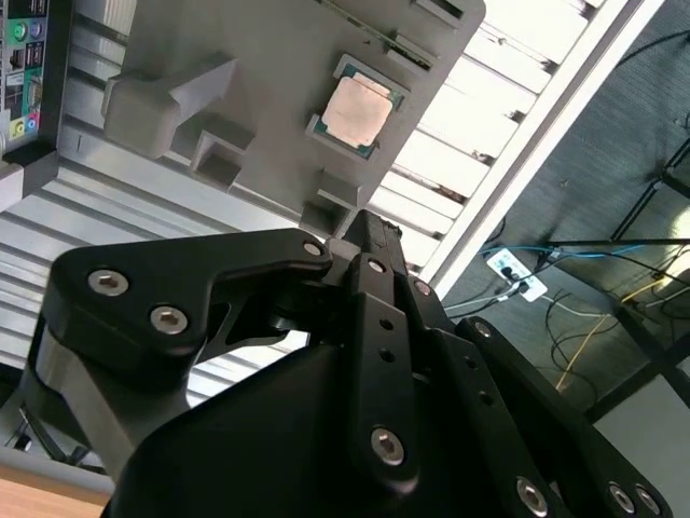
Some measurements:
What's the depth of pixel (215, 326) in this frame? Give it in cm. Round it. Number only. 10
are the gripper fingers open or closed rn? Closed, or nearly so
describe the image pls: A black robot gripper reaches over a slatted metal work surface with a grey fixture plate holding a computer chip, with cables and a power strip on the floor to the right.
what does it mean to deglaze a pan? Adding liquid to loosen the browned bits
Guess how far the cpu located at (357, 111) is from the lens. Give it in cm. Round it. Number only. 31
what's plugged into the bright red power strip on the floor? The power strip is white, not red, and it has dark plugs and cables in it.
